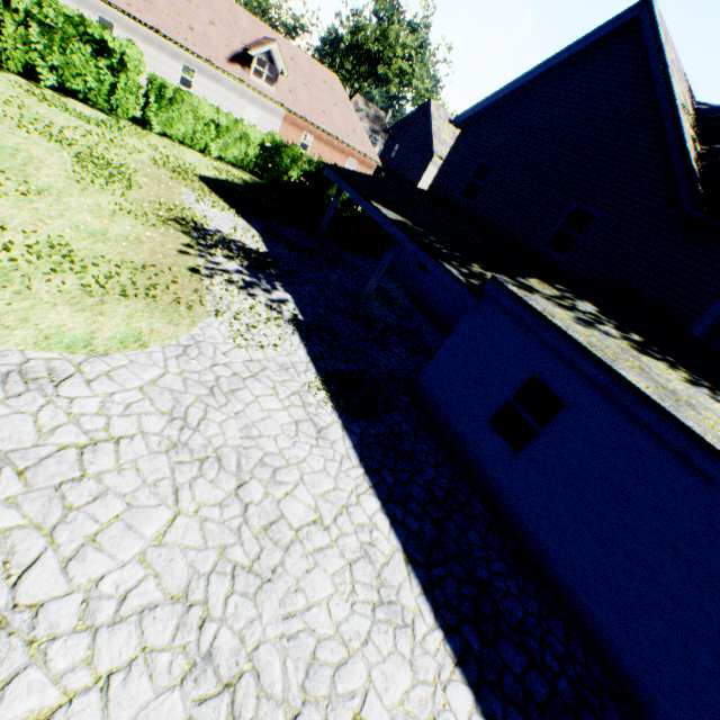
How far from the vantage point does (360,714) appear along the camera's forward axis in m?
3.60

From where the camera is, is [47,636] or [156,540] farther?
[156,540]

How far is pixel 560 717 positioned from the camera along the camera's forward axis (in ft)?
15.0

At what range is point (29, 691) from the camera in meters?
2.74

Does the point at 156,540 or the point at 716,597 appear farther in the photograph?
the point at 716,597

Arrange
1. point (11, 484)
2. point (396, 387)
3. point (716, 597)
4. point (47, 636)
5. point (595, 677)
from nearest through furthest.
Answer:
point (47, 636)
point (11, 484)
point (716, 597)
point (595, 677)
point (396, 387)

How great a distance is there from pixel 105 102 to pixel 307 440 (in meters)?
17.8

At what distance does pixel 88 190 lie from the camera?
9.41 metres

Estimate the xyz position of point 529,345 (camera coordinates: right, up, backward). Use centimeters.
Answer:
(337, 28, -716)

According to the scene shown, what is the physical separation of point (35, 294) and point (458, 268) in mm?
8507

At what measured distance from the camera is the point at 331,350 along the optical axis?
9.06 m

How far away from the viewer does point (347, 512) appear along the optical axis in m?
5.43

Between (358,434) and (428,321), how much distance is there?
8947mm

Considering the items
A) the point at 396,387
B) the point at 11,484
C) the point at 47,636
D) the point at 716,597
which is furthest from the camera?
the point at 396,387

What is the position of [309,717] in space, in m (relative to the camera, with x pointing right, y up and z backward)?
(-0.47, -3.37, -3.40)

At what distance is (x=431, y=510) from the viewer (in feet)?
20.8

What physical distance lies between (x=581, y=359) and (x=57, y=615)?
24.9ft

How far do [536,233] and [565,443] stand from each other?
894cm

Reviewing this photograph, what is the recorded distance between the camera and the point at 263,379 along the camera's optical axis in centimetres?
690

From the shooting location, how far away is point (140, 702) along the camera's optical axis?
9.71ft

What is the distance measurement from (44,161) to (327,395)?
9916 mm

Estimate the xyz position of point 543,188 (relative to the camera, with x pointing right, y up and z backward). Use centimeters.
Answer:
(643, 600, -1259)

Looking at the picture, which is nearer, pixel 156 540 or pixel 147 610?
pixel 147 610
